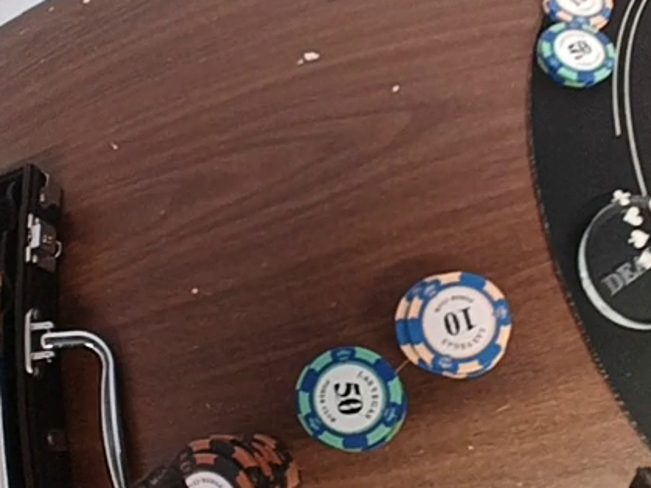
dist the spot at (250, 25) to the spot at (101, 250), in m?
=> 0.159 m
closer one? the spot at (264, 163) / the spot at (120, 86)
=> The spot at (264, 163)
For this image, determine the depth of the spot at (250, 25). I need it in m.
=> 0.302 m
